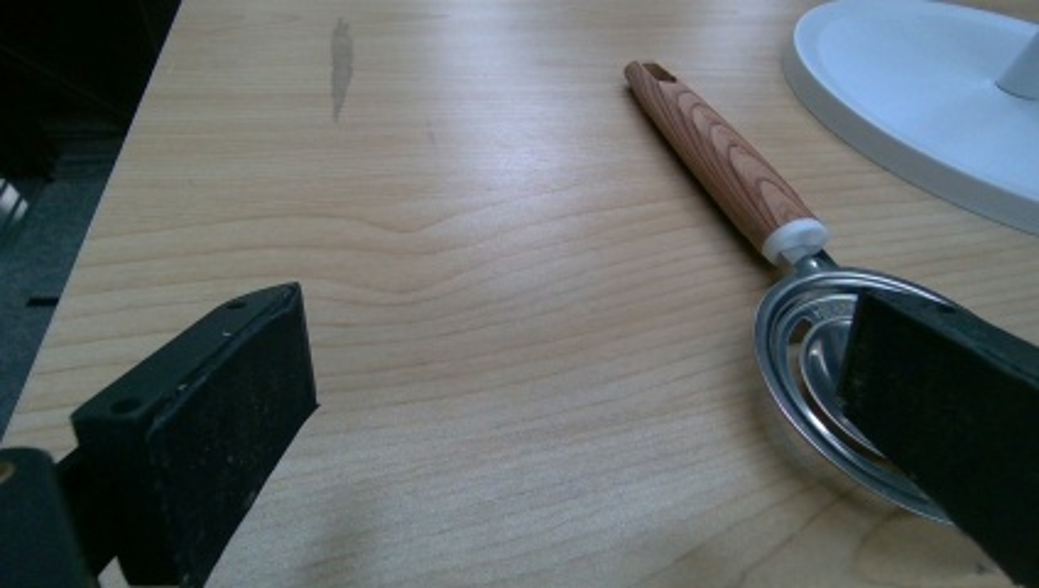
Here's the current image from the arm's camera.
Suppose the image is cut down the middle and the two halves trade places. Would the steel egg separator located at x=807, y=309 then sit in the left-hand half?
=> Yes.
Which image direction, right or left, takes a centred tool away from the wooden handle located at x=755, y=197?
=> Left.
